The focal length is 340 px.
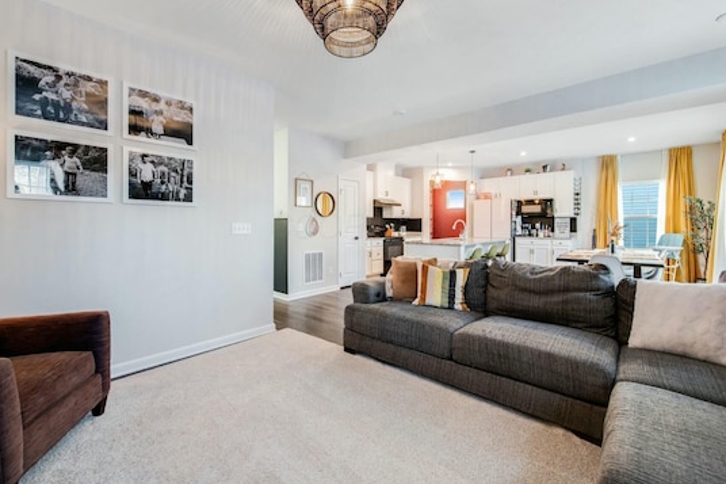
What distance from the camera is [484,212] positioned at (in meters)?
8.26

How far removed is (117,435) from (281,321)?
7.33 feet

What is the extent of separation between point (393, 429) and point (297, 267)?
11.9 feet

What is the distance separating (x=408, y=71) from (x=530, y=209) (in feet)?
18.7

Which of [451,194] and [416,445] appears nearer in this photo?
[416,445]

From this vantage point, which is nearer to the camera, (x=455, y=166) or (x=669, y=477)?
(x=669, y=477)

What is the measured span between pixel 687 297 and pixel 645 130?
4.44 m

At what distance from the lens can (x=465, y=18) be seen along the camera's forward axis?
236cm

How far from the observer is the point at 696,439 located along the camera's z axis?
1.22 meters

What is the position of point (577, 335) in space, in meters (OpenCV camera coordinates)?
(1.40, 0.60, 2.27)

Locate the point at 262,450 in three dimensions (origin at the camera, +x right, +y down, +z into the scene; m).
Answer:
(-0.54, 1.10, 1.84)

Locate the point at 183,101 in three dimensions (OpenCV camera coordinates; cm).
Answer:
(-161, -127, 293)

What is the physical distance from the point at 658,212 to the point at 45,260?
908cm

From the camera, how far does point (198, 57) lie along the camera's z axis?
2.98m

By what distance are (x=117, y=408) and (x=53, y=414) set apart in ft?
1.87

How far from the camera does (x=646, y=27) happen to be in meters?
2.48

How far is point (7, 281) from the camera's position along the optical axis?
2170mm

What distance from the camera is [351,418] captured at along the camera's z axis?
84.0 inches

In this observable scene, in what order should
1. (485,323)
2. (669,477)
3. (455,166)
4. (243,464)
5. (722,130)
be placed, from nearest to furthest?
1. (669,477)
2. (243,464)
3. (485,323)
4. (722,130)
5. (455,166)

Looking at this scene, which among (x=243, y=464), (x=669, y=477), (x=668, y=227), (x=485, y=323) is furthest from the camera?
(x=668, y=227)

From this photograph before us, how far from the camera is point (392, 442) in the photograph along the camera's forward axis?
191cm

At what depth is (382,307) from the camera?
9.85ft
